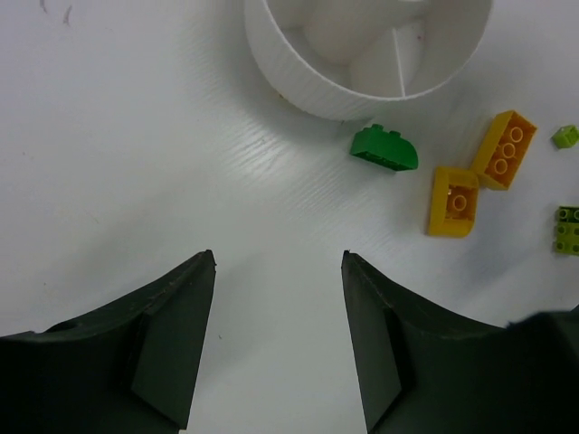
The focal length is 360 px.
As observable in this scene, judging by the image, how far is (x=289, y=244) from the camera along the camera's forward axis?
0.293 metres

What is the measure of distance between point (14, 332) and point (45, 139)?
14.0 centimetres

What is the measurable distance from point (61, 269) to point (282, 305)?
16.9 centimetres

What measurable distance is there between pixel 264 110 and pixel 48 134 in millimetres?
156

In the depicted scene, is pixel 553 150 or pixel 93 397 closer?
pixel 93 397

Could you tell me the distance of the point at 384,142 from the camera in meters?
0.273

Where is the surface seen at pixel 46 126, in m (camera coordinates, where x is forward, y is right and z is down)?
(0.248, -0.174, -0.065)

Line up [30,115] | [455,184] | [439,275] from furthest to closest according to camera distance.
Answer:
[439,275], [455,184], [30,115]

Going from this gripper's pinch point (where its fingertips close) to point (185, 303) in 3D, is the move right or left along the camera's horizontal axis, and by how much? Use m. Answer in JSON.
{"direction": "left", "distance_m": 0.027}

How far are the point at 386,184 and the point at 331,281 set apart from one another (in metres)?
0.097

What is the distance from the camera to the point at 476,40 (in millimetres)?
218

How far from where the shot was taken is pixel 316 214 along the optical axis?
11.65 inches

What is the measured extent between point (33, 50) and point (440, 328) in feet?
1.001

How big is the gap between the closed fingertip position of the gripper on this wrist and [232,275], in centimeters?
14.4

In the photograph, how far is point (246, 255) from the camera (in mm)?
285

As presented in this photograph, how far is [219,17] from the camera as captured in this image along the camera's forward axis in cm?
26.9

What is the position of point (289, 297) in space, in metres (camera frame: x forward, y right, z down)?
(0.295, -0.003, 0.067)

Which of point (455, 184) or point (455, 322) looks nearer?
point (455, 322)

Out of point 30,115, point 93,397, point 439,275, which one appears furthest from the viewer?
point 439,275

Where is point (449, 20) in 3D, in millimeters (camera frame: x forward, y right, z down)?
(248, 110, -139)

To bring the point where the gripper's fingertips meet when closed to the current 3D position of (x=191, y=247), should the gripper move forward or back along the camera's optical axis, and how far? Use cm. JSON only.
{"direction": "forward", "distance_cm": 12.6}

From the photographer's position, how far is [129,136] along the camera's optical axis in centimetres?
26.1

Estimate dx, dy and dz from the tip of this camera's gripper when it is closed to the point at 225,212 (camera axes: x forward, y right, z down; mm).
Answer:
(130, -46, -22)

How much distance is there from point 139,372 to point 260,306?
0.703 feet

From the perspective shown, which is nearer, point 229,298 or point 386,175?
point 229,298

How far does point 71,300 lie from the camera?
259 millimetres

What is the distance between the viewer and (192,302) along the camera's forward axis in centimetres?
12.0
